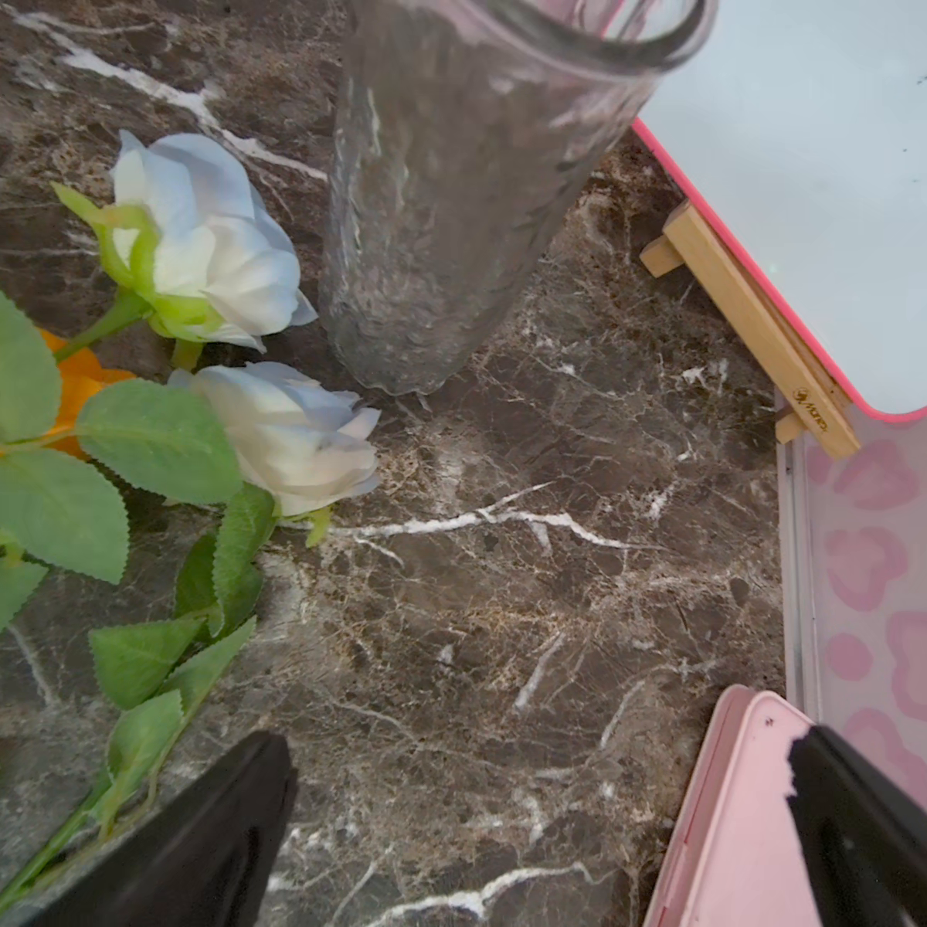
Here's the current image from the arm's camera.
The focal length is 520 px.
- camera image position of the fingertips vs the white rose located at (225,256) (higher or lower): Lower.
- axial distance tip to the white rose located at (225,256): 13.5 cm.
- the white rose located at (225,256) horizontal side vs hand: Left.
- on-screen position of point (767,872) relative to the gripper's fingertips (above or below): Below.
